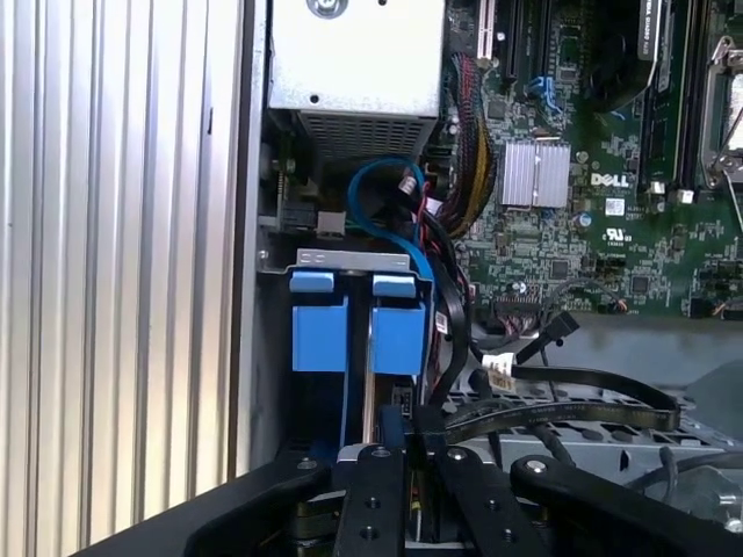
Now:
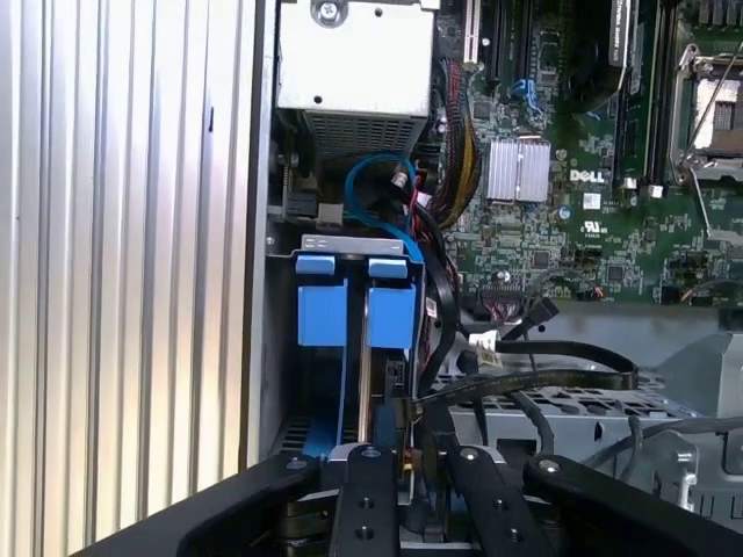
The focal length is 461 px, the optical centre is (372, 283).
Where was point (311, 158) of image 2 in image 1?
[310, 163]
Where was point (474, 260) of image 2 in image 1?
[487, 270]
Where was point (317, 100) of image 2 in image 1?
[313, 99]
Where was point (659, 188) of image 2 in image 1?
[690, 193]
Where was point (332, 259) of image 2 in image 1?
[331, 276]
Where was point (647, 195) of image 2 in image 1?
[676, 200]
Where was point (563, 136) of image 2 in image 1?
[584, 137]
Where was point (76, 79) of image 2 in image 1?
[70, 79]
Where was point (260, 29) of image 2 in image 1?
[250, 20]
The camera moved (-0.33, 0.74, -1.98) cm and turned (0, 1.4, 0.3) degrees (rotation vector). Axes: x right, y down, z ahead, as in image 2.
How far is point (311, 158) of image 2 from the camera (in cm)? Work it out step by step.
Same point in image 1: (310, 163)
Lens distortion: small
With the camera's turn undone = (310, 163) rotated by (0, -1.4, -0.3) degrees = (298, 163)
Disparity in x = 298 - 311 = -13 px
Pixels from centre = 298 - 372 = -74 px
Depth = (focal length · move right - pixels from centre · move ahead) / disparity = (461 · (-0.33) - (-74) · (-1.98)) / (-13) = (-152.13 - 146.52) / (-13) = -298.65 / (-13) = 23.0 cm
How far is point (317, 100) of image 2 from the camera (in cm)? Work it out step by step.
Same point in image 1: (313, 99)
Lens distortion: small
With the camera's turn undone = (313, 99) rotated by (0, -1.4, -0.3) degrees = (301, 99)
Disparity in x = 301 - 317 = -16 px
Pixels from centre = 301 - 372 = -71 px
Depth = (focal length · move right - pixels from centre · move ahead) / disparity = (461 · (-0.33) - (-71) · (-1.98)) / (-16) = (-152.13 - 140.58) / (-16) = -292.71 / (-16) = 18.3 cm
